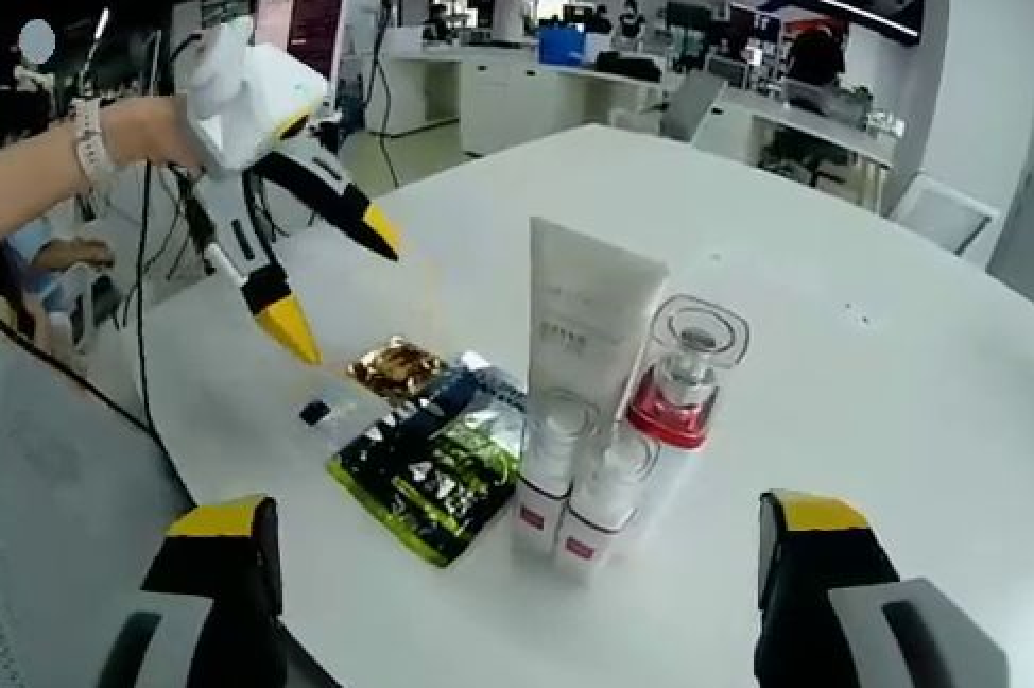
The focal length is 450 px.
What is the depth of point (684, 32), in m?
4.330
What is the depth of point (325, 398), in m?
0.334
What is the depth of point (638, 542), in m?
0.239
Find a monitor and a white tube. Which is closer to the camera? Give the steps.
Monitor: at (302, 15), depth ≈ 56.9 cm
White tube: at (595, 291), depth ≈ 17.5 cm
Depths: 17.5 < 56.9
Closer: white tube
